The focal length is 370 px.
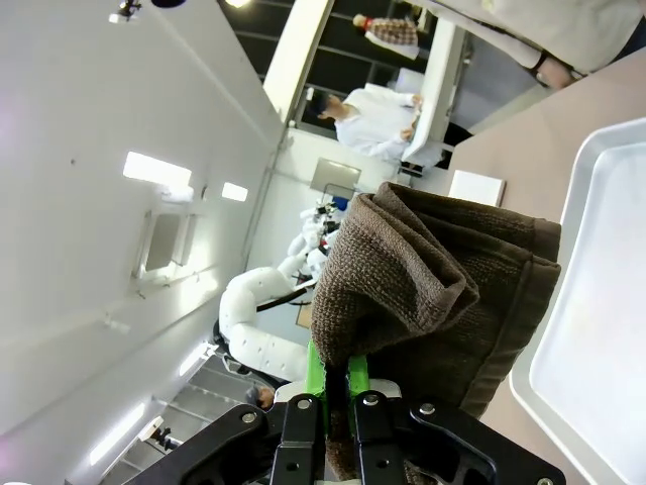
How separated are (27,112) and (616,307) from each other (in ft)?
6.717

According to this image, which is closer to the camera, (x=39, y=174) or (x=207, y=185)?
(x=39, y=174)

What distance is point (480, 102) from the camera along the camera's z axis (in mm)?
3338

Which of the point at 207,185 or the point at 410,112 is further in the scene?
the point at 207,185

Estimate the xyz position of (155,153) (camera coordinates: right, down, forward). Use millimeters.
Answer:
(-1270, -732, 2551)

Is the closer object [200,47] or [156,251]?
[200,47]

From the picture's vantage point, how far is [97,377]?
7.770 feet

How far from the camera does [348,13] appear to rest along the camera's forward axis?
5.472 meters

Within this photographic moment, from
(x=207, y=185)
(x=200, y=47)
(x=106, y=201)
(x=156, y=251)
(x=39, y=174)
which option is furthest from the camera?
(x=207, y=185)

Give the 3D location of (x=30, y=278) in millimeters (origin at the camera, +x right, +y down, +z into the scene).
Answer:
(-1577, 155, 1545)

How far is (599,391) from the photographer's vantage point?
0.926 ft

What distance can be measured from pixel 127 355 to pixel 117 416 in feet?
2.031

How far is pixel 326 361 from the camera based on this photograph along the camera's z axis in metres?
0.119

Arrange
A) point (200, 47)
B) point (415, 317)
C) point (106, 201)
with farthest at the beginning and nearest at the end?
point (200, 47) > point (106, 201) > point (415, 317)

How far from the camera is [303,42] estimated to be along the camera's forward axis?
209.29 inches

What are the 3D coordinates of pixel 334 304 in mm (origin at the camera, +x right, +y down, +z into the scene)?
(4, 17, 116)

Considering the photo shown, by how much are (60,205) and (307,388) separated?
215.3 centimetres

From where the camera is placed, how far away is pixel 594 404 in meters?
0.283

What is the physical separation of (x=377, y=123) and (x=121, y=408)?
125.66 inches

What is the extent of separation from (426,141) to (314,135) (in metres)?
4.421

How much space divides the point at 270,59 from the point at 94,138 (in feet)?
13.963

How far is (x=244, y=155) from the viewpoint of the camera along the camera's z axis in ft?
14.823

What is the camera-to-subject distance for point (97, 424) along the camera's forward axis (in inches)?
94.64
